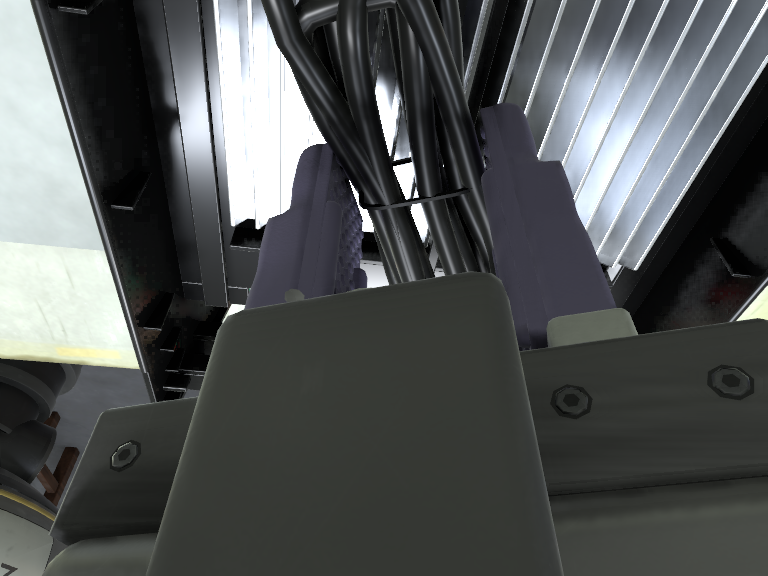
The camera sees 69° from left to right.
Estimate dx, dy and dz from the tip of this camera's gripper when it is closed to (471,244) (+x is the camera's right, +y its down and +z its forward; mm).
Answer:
(18, 20, 17)

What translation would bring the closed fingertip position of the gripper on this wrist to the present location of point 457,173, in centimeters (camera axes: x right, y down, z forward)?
(1.1, 0.3, -0.6)

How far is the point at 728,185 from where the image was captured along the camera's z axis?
0.671 feet

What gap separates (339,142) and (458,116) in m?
0.031

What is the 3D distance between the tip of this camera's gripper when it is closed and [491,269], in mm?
37

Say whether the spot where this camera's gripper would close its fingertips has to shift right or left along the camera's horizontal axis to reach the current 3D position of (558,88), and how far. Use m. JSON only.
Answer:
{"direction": "right", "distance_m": 0.040}

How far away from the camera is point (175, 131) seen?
195 millimetres

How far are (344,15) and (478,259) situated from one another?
86mm

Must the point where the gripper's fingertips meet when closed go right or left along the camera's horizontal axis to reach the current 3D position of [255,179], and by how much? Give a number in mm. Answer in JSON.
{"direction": "left", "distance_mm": 50}

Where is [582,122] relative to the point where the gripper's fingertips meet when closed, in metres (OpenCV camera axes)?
(0.049, -0.015, 0.008)

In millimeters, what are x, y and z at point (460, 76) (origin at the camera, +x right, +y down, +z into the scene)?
(18, -51, 134)

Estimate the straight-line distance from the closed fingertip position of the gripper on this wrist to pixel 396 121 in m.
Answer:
0.018

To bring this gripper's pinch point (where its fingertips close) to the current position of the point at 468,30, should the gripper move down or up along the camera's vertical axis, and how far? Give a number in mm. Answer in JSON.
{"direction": "up", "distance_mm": 38}

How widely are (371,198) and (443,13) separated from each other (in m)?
0.051

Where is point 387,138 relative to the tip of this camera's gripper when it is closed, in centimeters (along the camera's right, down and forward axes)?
(-0.8, -1.8, 3.6)

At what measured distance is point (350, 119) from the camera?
0.130 m

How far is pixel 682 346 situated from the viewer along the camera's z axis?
6.9 centimetres

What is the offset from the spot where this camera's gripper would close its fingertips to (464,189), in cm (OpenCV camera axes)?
(1.2, 0.8, -1.2)

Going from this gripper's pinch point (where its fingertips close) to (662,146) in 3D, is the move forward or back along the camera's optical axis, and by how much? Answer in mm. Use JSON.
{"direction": "forward", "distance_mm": 23}

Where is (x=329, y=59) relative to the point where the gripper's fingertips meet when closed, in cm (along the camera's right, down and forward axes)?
(-2.2, -2.1, -2.3)
